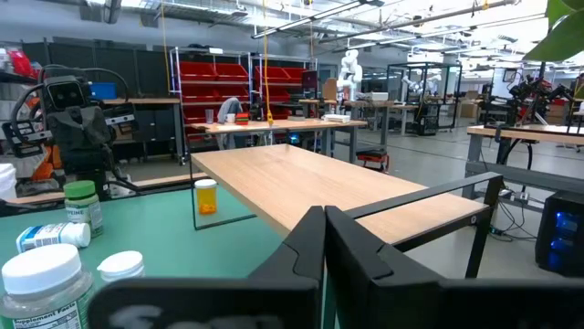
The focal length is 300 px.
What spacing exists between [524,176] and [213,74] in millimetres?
3814

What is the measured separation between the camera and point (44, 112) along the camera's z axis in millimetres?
488

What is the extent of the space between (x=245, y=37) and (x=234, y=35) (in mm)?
181

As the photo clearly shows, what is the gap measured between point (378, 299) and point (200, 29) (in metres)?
5.699

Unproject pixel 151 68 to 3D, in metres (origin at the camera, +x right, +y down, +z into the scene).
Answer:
(-1.915, -1.314, 3.938)

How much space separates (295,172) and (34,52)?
14.968 ft

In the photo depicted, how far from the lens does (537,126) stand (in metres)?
2.206

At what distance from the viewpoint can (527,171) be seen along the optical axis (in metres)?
2.106

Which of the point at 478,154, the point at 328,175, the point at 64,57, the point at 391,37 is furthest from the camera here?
the point at 391,37

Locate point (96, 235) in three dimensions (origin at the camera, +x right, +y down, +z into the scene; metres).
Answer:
(-0.351, 0.123, 0.519)

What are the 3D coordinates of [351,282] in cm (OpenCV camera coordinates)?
(1.4, 2.8, 7.1)

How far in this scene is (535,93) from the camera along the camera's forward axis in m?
2.498

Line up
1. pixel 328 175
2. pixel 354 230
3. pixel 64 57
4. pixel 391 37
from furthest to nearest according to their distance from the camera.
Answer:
1. pixel 391 37
2. pixel 64 57
3. pixel 328 175
4. pixel 354 230

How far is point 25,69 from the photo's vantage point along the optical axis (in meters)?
2.428

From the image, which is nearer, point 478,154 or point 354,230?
point 354,230

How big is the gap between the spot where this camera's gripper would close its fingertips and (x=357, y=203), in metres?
0.196

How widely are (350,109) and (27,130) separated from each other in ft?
11.012

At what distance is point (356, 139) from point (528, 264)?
205.9 cm

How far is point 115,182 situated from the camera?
2.259ft

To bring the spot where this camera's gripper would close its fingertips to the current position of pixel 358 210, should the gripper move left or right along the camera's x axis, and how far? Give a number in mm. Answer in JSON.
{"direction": "right", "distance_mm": 32}

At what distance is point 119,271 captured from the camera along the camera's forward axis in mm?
287

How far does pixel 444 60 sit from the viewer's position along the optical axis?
18.705 feet

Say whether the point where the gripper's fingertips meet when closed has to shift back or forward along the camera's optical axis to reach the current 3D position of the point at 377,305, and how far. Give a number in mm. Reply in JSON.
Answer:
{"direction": "back", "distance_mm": 54}

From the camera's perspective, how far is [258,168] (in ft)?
1.393

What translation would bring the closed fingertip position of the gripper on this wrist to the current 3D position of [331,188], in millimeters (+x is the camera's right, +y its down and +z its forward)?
(33, 8, 230)

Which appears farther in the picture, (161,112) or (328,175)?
(161,112)
